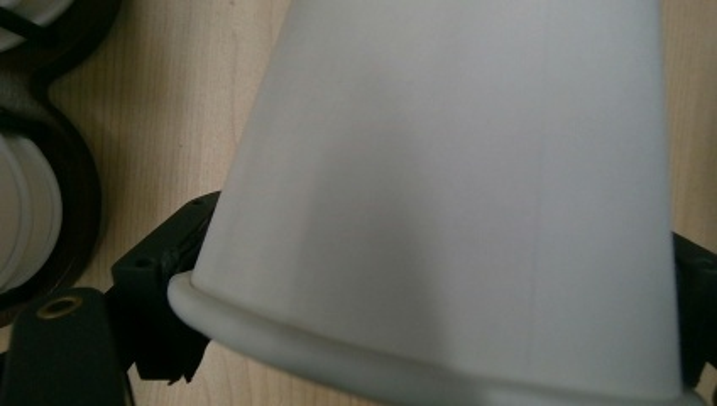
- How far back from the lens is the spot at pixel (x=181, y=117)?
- Measured from the camera, the spot at pixel (x=181, y=117) is 6.3in away.
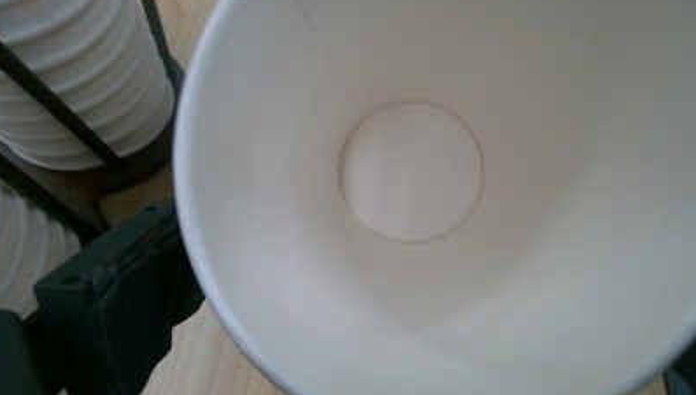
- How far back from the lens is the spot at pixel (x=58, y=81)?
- Measured from the camera, the spot at pixel (x=58, y=81) is 5.8in away.
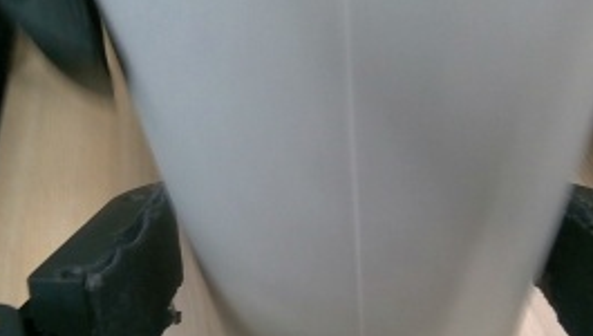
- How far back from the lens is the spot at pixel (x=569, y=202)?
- Measured from the camera, the spot at pixel (x=569, y=202) is 3.3in away.
